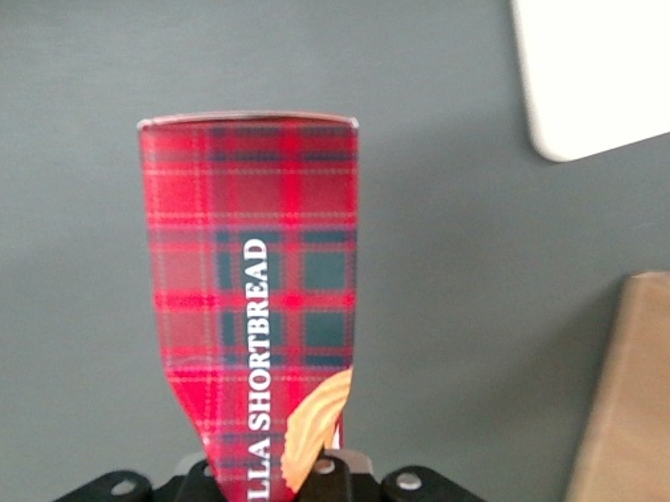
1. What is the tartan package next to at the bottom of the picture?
Its lower end is at the black gripper fingers.
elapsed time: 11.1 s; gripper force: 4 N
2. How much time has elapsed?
11.1 seconds
3. The box at pixel <251, 316> is it farther from camera than the spot at pixel <630, 39>? (yes/no)
no
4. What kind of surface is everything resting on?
It is a plain, smooth grey surface.
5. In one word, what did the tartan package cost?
Unknown
